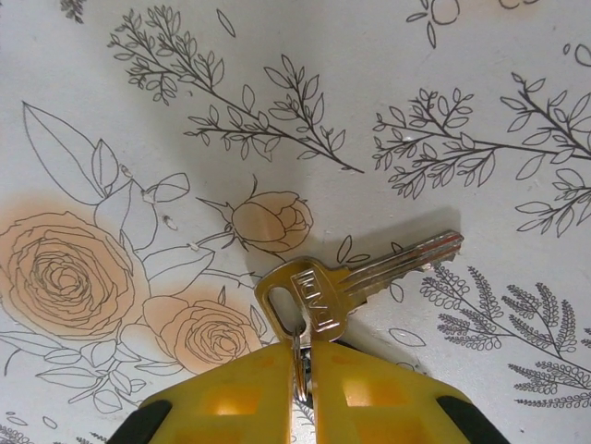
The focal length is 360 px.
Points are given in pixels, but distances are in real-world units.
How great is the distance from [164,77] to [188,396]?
0.064 m

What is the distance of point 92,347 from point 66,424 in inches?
1.32

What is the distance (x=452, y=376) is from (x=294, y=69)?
93 millimetres

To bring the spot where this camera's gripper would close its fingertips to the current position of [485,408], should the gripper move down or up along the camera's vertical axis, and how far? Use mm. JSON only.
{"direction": "down", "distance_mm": 20}

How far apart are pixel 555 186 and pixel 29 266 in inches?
5.20

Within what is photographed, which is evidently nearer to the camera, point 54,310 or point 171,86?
point 171,86

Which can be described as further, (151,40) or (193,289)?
(193,289)

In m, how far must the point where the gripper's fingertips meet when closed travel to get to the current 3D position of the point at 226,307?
0.024

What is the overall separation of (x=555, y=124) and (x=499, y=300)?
4.5 centimetres

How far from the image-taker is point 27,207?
0.087m

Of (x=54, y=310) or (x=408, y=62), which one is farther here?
(x=54, y=310)

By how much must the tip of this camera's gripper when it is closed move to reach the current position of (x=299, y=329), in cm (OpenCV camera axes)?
(-0.1, -0.7, 0.3)

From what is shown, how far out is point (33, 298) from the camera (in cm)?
9.7

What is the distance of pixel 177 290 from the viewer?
3.73 inches

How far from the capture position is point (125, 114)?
7.9 cm

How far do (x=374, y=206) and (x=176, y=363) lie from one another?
71mm

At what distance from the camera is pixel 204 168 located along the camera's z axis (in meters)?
0.083

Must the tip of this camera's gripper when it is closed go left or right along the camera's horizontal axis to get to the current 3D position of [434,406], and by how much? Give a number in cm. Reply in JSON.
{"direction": "right", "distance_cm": 2.2}

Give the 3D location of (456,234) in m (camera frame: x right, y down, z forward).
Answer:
(0.039, 0.003, 0.087)

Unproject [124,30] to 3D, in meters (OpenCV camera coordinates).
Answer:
(-0.036, -0.039, 0.073)

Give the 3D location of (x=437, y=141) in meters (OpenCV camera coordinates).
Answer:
(0.031, -0.018, 0.080)

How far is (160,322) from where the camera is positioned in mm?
98

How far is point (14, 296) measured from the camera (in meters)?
0.097

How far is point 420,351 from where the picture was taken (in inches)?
3.93

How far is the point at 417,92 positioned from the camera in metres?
0.076
